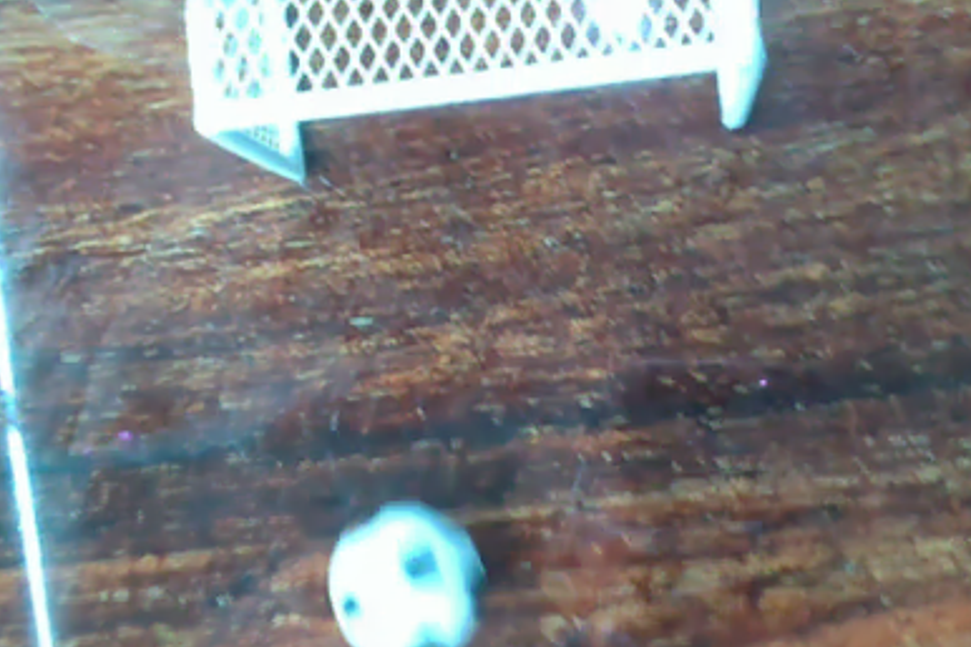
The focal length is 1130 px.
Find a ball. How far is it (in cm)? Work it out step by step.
Location: (406, 560)
Edges: (330, 589), (479, 589)
Span in the image = 479 - 330 = 149 px
Physical span ~ 3.6 cm
Distance from the camera = focal length * physical span / span in the image = 1130 * 3.6 / 149 = 27.3 cm
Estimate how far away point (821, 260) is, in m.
0.28
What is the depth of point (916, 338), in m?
0.28
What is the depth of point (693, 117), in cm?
28.2
